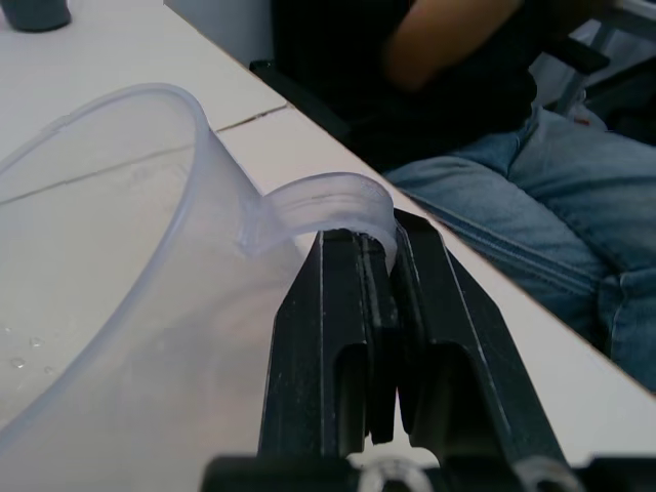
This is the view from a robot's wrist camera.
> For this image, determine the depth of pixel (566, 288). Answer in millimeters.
476 millimeters
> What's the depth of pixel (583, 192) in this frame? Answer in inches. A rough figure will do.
20 inches
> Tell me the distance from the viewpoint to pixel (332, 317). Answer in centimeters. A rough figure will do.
6 centimeters
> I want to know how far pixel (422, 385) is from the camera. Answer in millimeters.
61 millimeters
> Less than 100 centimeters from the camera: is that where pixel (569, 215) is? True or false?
True
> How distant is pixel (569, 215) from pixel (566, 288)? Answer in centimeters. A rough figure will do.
10 centimeters
